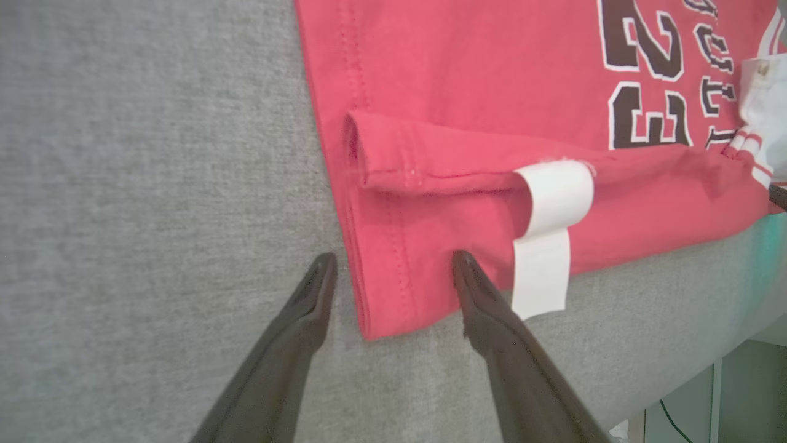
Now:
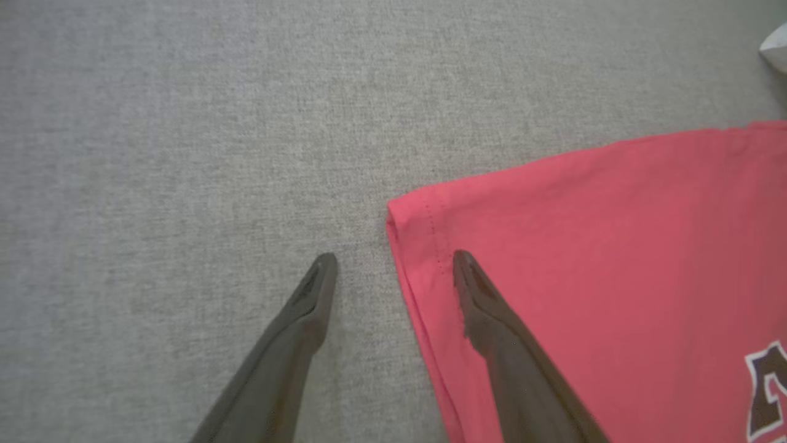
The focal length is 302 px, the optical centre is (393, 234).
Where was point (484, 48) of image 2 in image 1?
out of view
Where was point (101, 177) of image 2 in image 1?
out of view
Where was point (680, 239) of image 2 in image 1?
[594, 20]
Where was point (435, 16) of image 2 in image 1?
out of view
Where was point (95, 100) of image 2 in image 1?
out of view
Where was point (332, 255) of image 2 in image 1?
moved
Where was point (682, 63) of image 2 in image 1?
out of view
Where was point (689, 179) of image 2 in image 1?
out of view
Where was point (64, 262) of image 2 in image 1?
out of view
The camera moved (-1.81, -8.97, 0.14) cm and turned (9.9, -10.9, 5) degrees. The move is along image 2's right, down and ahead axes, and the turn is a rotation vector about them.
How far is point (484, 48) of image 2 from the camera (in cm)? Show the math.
Same point in image 1: out of view, so can't triangulate
Depth by eye ≈ 13.4 cm
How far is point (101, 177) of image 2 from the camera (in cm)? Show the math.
Same point in image 1: out of view, so can't triangulate
Depth by eye ≈ 9.4 cm
